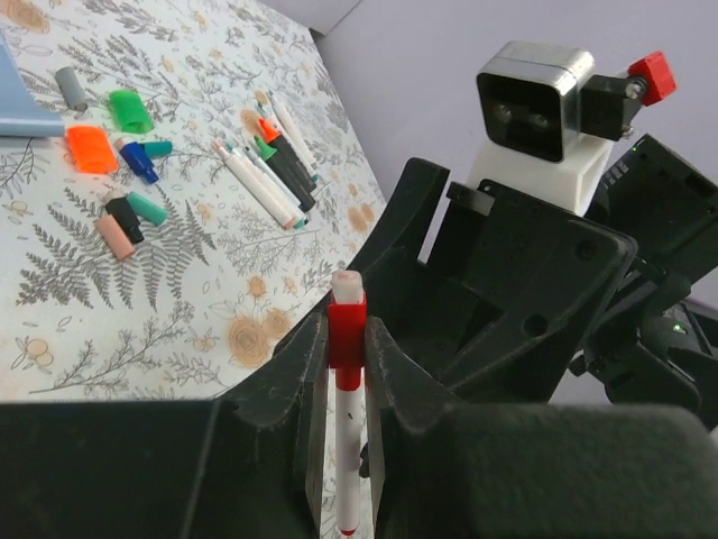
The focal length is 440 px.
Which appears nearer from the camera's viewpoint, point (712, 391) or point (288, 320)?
point (712, 391)

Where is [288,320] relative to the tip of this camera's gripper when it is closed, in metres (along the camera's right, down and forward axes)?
(-0.056, 0.026, 0.264)

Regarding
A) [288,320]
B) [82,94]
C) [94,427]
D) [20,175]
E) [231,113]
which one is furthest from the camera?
[231,113]

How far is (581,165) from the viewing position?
181 millimetres

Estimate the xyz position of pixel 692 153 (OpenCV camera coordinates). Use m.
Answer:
(0.419, -0.147, 0.532)

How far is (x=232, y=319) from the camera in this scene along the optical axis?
1.190ft

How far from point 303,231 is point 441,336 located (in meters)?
0.300

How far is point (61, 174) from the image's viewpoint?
297mm

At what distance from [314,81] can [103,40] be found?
1.147ft

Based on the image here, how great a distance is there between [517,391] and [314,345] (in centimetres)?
11.0

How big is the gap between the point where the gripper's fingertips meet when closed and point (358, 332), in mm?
12

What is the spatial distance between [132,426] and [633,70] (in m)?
0.209

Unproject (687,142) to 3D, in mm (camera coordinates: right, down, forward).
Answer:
(414, -161, 534)

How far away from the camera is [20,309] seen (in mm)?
246

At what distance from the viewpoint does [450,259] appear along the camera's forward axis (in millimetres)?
218

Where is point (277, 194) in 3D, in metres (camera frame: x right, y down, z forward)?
(-0.076, -0.082, 0.459)

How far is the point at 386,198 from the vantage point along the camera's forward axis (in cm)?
74.6

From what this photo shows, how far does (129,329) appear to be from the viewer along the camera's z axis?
0.954 feet

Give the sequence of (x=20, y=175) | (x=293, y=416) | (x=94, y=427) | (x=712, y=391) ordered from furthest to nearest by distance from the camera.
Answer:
(x=20, y=175) > (x=712, y=391) > (x=293, y=416) > (x=94, y=427)

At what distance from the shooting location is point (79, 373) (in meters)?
0.256

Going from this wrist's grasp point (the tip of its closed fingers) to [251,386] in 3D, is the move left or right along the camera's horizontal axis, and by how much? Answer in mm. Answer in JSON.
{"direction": "left", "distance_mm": 18}

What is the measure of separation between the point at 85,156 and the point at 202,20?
0.952 feet

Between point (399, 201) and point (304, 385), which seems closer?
point (304, 385)

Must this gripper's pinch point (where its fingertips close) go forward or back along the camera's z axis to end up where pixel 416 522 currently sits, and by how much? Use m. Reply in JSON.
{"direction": "back", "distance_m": 0.095}

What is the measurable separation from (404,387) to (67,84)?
36.1 centimetres

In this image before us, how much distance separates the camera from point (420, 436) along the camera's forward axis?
4.3cm
